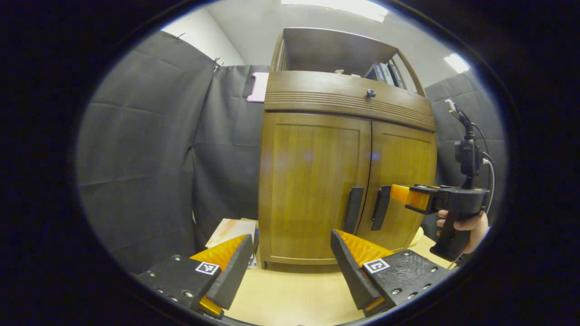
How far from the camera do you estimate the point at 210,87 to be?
0.855 m

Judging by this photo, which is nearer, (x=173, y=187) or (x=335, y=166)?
(x=335, y=166)

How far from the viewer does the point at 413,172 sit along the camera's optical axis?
32.4 cm

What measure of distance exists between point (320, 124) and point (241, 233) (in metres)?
0.562

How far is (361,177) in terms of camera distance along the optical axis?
13.79 inches

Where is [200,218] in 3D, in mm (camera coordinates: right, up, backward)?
(-627, -426, -826)

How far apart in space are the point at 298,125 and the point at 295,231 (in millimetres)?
338

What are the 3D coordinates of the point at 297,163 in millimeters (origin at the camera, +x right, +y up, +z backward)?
(21, 4, -366)

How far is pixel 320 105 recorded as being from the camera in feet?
1.145

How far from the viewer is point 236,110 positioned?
900 mm

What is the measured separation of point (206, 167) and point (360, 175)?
88.0 cm

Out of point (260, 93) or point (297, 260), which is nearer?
point (297, 260)

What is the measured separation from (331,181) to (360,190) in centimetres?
7.9

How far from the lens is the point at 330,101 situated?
34.6 centimetres

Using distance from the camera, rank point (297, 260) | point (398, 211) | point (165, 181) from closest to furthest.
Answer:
point (398, 211) < point (297, 260) < point (165, 181)

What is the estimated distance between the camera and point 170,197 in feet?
1.944

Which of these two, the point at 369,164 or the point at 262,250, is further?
the point at 262,250

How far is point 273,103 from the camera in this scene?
358 mm

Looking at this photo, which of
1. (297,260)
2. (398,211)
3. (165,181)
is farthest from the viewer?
(165,181)

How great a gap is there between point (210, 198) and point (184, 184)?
21.5 centimetres

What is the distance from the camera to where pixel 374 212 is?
338 mm

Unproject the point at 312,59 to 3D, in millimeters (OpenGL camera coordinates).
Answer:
(142, 727, -641)

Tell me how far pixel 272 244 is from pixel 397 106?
627 mm
